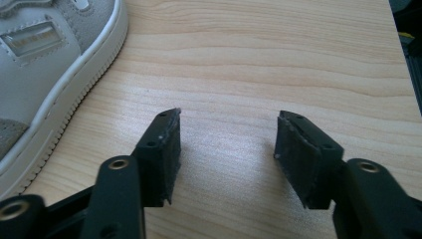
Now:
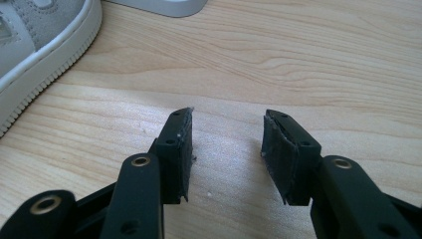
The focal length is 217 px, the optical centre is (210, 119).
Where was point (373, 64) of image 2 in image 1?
[253, 0]
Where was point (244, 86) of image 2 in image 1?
[136, 22]
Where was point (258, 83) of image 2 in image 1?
[149, 19]
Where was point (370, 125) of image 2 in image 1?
[236, 42]
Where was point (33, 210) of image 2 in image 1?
on the gripper
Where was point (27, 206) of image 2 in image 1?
on the gripper
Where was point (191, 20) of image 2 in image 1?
out of view
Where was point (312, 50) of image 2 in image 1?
out of view
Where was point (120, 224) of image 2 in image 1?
on the gripper
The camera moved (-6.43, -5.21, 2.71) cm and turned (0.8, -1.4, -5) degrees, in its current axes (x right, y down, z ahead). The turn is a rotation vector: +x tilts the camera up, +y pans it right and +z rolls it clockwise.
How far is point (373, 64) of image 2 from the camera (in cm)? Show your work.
Same point in image 1: (253, 0)
Lens distortion: small
With the camera's turn undone = (253, 0) rotated by (-0.8, 1.4, 5) degrees = (268, 8)
Disparity in x = 268 - 373 = -105 px
Pixels from centre = 268 - 210 = 58 px
Depth = (focal length × move right - pixels from centre × move ahead) / disparity = (217 × (-6.43) - 58 × 2.71) / (-105) = (-1395.31 - 157.18) / (-105) = -1552.49 / (-105) = 14.8 cm
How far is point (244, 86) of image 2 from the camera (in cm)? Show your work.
Same point in image 1: (136, 22)
Lens distortion: small
With the camera's turn undone = (136, 22) rotated by (-0.8, 1.4, 5) degrees = (151, 21)
Disparity in x = 151 - 244 = -93 px
Pixels from centre = 151 - 210 = -59 px
Depth = (focal length × move right - pixels from centre × move ahead) / disparity = (217 × (-6.43) - (-59) × 2.71) / (-93) = (-1395.31 - (-159.89)) / (-93) = -1235.42 / (-93) = 13.3 cm
